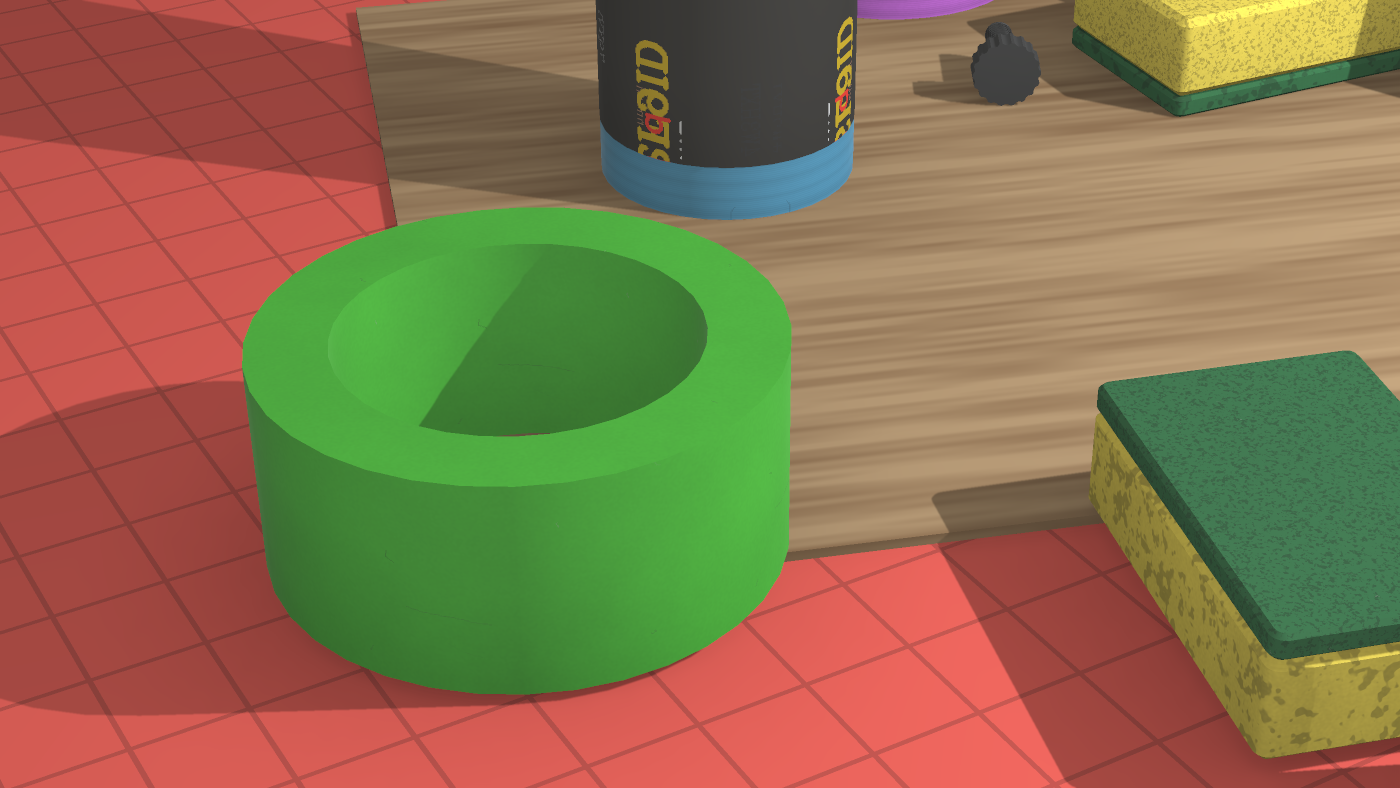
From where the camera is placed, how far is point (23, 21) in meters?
0.756

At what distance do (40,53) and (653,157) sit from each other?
21.6 centimetres

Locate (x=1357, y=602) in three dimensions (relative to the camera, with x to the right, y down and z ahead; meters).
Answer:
(0.119, 0.038, 0.444)

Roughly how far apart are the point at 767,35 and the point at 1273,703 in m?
0.237

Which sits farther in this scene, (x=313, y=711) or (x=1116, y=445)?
(x=1116, y=445)

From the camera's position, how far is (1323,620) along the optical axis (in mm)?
440

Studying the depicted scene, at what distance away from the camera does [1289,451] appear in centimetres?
48.6

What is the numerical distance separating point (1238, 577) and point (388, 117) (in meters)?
0.323

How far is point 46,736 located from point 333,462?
0.077m

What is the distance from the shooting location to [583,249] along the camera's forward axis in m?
0.523

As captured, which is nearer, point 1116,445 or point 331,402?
point 331,402

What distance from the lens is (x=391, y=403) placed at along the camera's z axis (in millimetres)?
528

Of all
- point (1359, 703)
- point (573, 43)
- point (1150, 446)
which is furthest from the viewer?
point (573, 43)

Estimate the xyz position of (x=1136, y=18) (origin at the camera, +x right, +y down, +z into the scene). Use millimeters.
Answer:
(123, -106, 691)

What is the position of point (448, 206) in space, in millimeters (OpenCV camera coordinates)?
(-66, -49, 644)

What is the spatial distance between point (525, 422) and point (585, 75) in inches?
7.55

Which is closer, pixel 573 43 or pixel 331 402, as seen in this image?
pixel 331 402

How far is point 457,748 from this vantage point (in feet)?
1.514

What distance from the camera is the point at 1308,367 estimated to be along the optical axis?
1.685 ft

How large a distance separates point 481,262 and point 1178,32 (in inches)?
9.52

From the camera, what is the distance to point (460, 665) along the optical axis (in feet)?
1.537

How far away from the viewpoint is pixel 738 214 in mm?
635

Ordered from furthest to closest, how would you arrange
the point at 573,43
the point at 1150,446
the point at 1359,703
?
the point at 573,43 → the point at 1150,446 → the point at 1359,703
